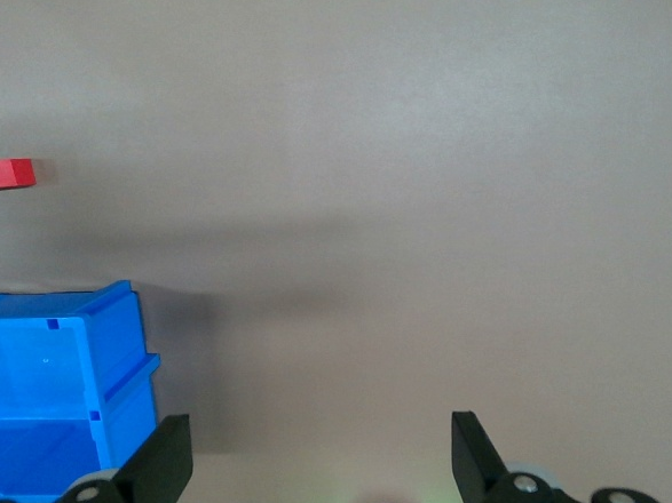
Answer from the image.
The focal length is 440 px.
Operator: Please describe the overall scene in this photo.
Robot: A plain, pale grey surface fills most of the view, with a blue bin at the lower left and a small red block at the left edge. Two dark gripper fingers reach in from the bottom of the photo. Soft shadows fall across the surface beside the bin.
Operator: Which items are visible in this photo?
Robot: A blue bin, a red block and two black gripper fingers.
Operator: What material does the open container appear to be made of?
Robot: The container appears to be made of plastic.
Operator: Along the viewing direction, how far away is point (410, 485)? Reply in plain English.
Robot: It's 0.679 m away.
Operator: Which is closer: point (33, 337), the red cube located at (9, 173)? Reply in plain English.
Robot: The red cube located at (9, 173).
